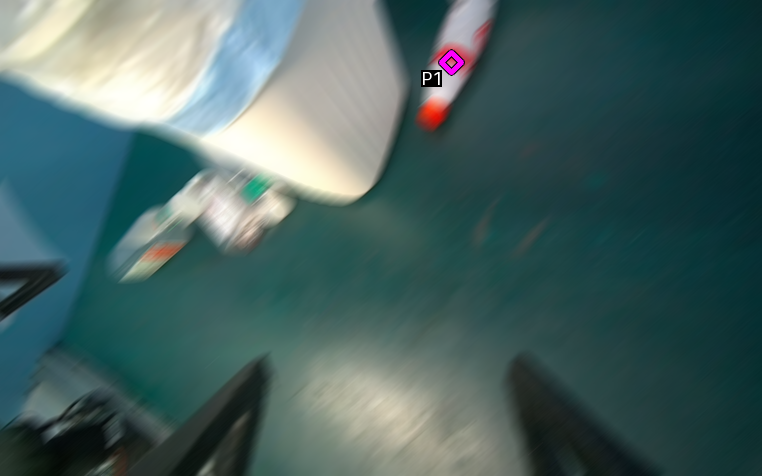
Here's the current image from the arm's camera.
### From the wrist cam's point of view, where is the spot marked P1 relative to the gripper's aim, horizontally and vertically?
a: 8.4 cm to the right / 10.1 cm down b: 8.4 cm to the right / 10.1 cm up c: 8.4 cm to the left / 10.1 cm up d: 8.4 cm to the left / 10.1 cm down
b

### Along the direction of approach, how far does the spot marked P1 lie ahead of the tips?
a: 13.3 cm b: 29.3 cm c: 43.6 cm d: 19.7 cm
b

